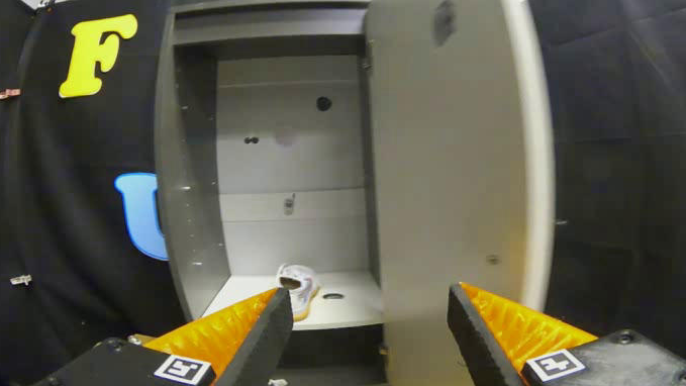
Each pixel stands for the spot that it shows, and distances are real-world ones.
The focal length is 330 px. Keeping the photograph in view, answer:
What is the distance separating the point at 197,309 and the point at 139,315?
0.469 m

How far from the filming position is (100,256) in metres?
0.745

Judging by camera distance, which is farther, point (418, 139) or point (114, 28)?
point (114, 28)

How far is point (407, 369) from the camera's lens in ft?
1.420

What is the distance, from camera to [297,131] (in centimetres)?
74.9

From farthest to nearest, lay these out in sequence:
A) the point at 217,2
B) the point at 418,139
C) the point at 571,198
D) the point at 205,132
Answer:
the point at 571,198, the point at 205,132, the point at 217,2, the point at 418,139

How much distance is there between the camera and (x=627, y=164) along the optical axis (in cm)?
69.9

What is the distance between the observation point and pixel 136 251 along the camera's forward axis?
30.73 inches

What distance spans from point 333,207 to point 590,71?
2.985ft

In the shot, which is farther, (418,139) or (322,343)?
(322,343)

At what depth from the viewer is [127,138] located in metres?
0.764

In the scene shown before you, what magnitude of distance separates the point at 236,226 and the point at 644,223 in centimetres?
111.9

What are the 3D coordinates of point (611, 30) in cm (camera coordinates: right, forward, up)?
(82.4, 64.2, 54.0)

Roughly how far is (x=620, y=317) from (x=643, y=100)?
0.786m

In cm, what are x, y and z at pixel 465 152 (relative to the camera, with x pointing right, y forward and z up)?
(9.4, 24.0, 3.5)

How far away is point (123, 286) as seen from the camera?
764 millimetres

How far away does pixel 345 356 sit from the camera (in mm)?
666

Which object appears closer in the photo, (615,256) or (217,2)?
(217,2)

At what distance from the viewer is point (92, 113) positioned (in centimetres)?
72.4

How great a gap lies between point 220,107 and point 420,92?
1.855 feet

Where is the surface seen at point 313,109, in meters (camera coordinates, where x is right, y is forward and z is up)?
(-0.071, 0.746, 0.220)

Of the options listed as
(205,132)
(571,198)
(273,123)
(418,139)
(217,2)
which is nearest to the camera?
(418,139)

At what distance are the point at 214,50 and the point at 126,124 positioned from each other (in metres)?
0.432
